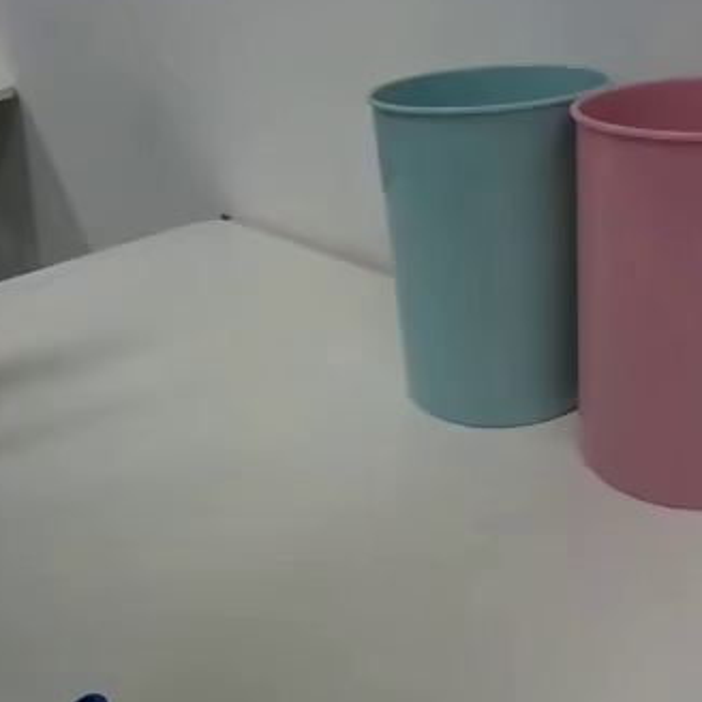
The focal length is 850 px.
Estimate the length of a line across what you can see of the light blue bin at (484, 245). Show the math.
Actual size: about 26.8 cm
Edge pixels: (487, 67), (487, 426)
Size in the image = 426 - 67 = 359 px
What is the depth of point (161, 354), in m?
0.78
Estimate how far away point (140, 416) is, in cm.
67.7
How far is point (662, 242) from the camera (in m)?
0.44
